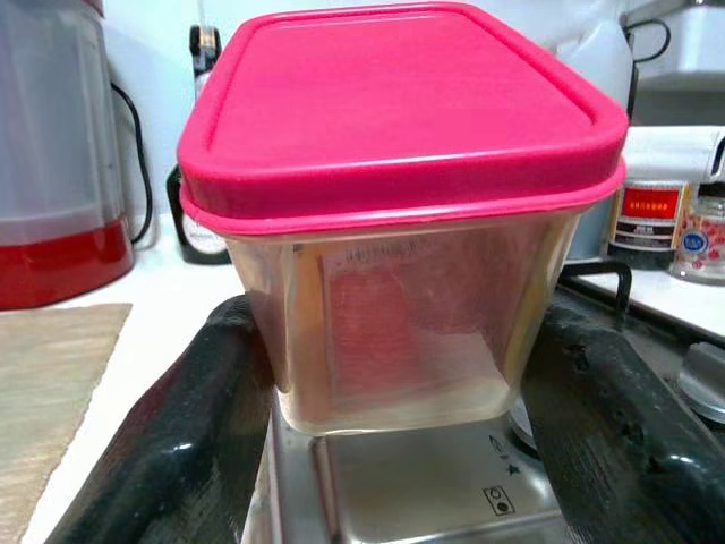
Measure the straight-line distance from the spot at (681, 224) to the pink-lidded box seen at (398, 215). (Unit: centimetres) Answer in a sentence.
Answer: The estimated distance from the pink-lidded box seen at (398, 215) to the spot at (681, 224) is 51.1 centimeters.
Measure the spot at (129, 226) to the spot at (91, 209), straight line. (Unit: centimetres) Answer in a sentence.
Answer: Between the spot at (129, 226) and the spot at (91, 209), the distance is 13.3 centimeters.
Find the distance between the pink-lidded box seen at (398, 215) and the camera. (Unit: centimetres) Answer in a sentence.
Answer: From the lens, the pink-lidded box seen at (398, 215) is about 5.9 centimeters away.
